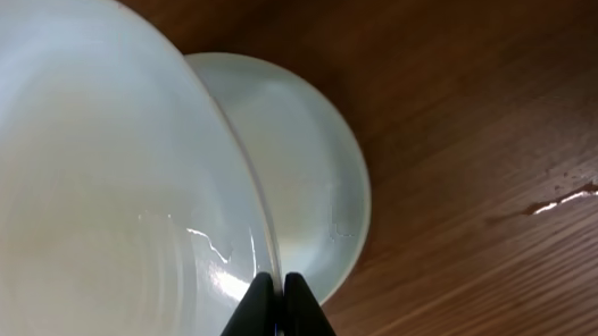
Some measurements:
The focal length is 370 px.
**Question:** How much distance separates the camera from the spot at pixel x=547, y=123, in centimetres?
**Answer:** Roughly 23.6 cm

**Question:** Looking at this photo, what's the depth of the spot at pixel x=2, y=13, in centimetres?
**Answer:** Roughly 10.6 cm

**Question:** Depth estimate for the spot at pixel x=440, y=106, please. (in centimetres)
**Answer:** Roughly 23.6 cm

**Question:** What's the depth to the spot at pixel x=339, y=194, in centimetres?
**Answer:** Roughly 24.9 cm

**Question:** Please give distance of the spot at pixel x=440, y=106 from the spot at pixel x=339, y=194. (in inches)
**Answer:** Roughly 3.4 in

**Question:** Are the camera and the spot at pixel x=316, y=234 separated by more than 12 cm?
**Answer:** Yes

